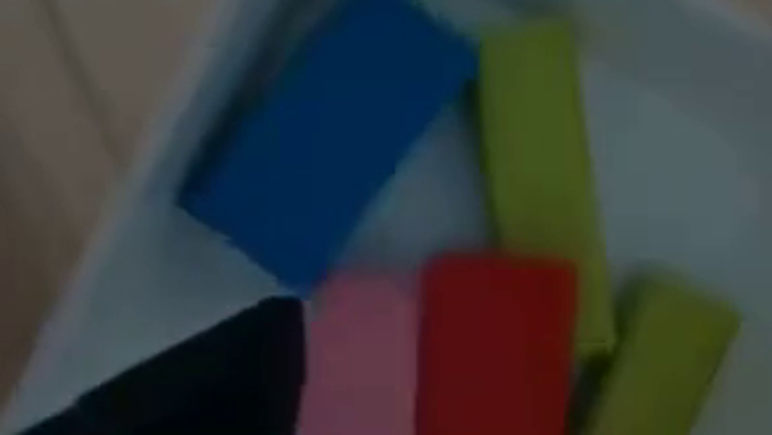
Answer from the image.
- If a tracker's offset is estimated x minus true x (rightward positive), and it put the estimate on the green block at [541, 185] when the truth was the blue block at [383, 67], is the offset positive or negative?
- positive
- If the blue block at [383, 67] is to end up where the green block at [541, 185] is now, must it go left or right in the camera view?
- right
